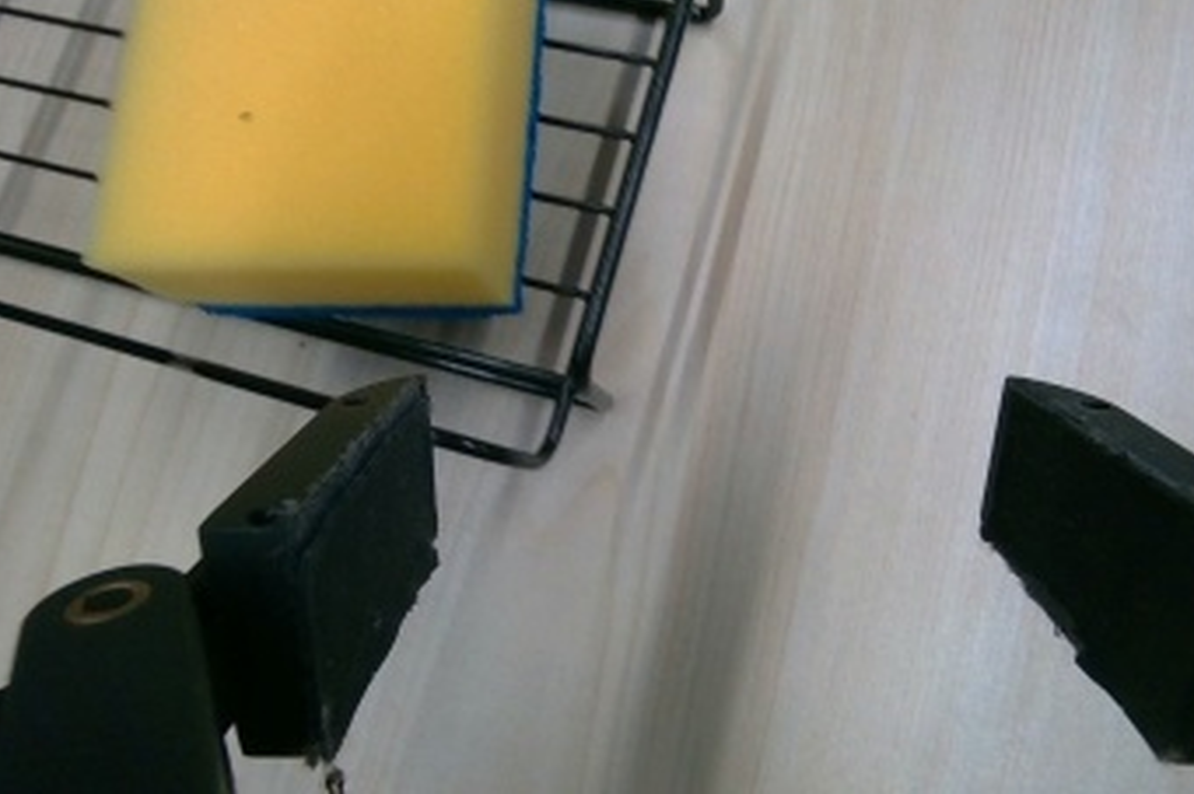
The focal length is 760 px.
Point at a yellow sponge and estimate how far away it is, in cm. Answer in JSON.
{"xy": [316, 173], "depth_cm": 12.5}
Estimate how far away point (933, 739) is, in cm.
16.2
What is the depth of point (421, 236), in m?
0.123
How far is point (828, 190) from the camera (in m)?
0.188
